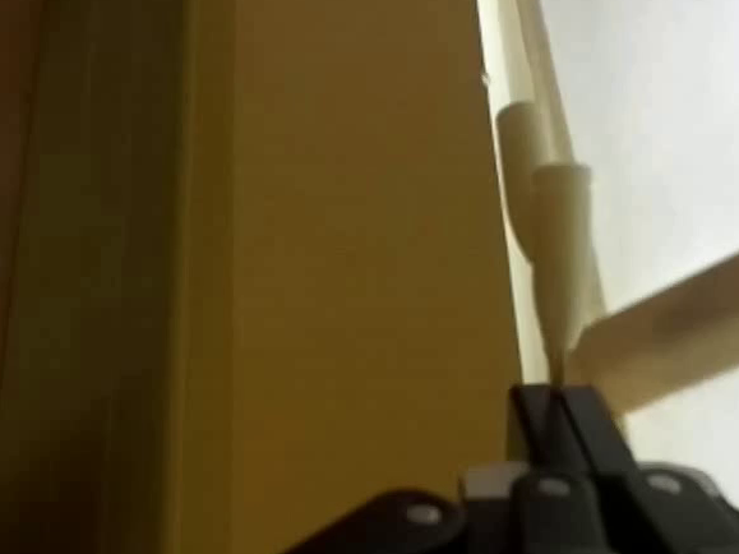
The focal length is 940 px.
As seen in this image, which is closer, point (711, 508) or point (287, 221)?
point (711, 508)

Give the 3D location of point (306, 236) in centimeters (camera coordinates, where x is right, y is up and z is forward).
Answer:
(-2.3, 1.5, 35.4)

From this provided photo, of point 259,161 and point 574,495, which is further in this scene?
point 259,161

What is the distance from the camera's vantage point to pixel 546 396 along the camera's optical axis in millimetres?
159

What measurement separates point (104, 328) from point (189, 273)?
11.0cm

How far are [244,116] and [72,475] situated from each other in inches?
9.79

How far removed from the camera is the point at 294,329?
34.1cm

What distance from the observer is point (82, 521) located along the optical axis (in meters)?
0.500

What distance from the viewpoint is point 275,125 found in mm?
391

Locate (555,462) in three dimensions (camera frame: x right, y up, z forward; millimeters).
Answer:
(28, -28, 137)

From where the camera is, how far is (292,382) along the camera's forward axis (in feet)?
1.087

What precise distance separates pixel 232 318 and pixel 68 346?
0.851 feet

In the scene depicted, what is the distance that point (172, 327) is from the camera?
1.528 feet

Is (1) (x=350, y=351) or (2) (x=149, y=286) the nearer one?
(1) (x=350, y=351)

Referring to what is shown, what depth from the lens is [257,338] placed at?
13.95 inches

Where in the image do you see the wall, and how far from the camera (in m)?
(349, 202), 0.343 m

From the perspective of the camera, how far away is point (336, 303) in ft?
1.082

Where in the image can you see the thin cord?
[557, 365]

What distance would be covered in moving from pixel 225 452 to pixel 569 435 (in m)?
0.253
